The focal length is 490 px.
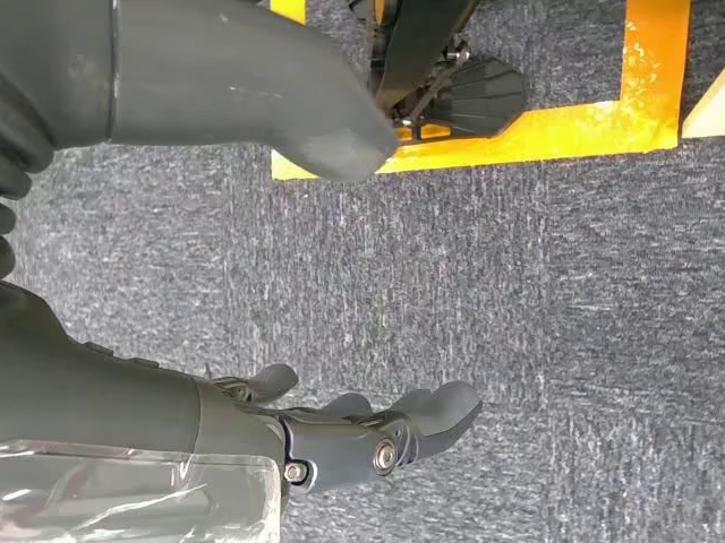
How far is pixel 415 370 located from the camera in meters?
0.84

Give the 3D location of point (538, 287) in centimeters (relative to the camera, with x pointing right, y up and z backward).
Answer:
(26.9, -2.5, -75.3)

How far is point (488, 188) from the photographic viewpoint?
2.543 ft

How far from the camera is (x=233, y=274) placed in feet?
3.23

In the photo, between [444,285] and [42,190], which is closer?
[444,285]

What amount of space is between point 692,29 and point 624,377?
0.48m

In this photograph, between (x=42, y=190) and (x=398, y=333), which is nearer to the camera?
(x=398, y=333)

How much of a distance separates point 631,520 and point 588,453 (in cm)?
11.1

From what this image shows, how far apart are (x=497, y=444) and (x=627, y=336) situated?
26.0 centimetres

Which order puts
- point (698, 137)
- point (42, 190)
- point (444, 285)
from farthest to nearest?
point (42, 190) > point (444, 285) > point (698, 137)

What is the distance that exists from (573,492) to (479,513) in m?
0.16

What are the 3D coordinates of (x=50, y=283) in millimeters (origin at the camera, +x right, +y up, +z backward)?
(-806, -31, -1225)

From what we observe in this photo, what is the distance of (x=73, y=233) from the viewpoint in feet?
3.86

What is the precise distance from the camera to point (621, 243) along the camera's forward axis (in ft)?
2.31

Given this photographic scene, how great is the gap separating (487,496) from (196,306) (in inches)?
26.55

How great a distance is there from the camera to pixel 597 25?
70.8cm

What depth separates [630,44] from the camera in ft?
2.27

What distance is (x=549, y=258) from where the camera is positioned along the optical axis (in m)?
0.74

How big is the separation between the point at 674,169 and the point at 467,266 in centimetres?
31.2

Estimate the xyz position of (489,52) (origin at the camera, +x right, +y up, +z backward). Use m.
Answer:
(0.198, 0.342, -0.769)

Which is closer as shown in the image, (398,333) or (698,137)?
(698,137)

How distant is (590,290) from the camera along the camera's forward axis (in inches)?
28.50

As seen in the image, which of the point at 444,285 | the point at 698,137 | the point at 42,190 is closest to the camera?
the point at 698,137
